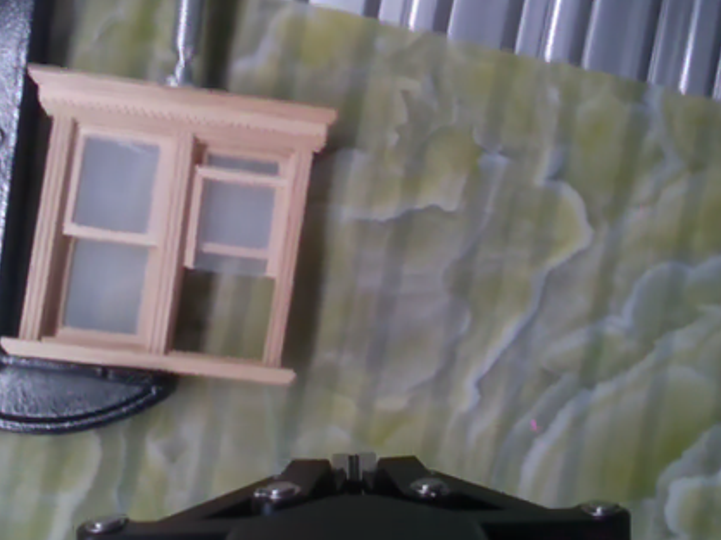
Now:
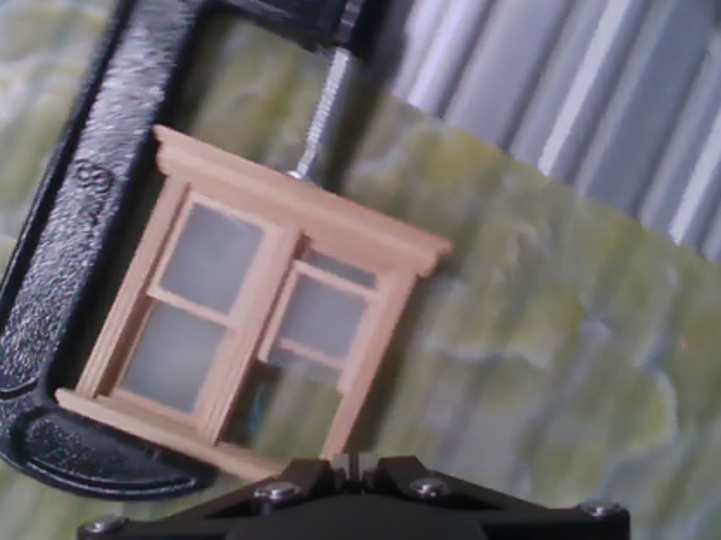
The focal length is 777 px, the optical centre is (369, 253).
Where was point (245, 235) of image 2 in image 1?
[142, 156]
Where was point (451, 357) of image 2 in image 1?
[368, 223]
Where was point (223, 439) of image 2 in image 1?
[171, 347]
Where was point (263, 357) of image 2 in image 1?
[189, 264]
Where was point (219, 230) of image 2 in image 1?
[116, 157]
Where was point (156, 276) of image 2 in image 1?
[67, 215]
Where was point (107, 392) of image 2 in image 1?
[51, 333]
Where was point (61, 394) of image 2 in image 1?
[5, 341]
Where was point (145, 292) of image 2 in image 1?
[61, 232]
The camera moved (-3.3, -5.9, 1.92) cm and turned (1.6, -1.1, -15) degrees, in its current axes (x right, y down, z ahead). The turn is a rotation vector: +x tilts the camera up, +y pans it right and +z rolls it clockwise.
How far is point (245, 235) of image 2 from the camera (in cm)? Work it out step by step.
Match in image 1: (142, 156)
Lens distortion: small
With the camera's turn undone = (142, 156) rotated by (-1.6, 1.1, 15) degrees = (188, 125)
Parallax in y = 125 - 235 = -110 px
Pixels from centre = 125 - 253 = -128 px
Depth = (focal length · move down - pixels from centre · move ahead) / parallax = (777 · (-5.9) - (-128) · 1.92) / (-110) = (-4584.3 - (-245.76)) / (-110) = -4338.54 / (-110) = 39.4 cm
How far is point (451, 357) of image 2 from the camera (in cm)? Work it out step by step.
Match in image 1: (368, 223)
Lens distortion: small
With the camera's turn undone = (368, 223) rotated by (-1.6, 1.1, 15) degrees = (388, 247)
Parallax in y = 247 - 357 = -110 px
Pixels from centre = 247 - 253 = -6 px
Depth = (focal length · move down - pixels from centre · move ahead) / parallax = (777 · (-5.9) - (-6) · 1.92) / (-110) = (-4584.3 - (-11.52)) / (-110) = -4572.78 / (-110) = 41.6 cm
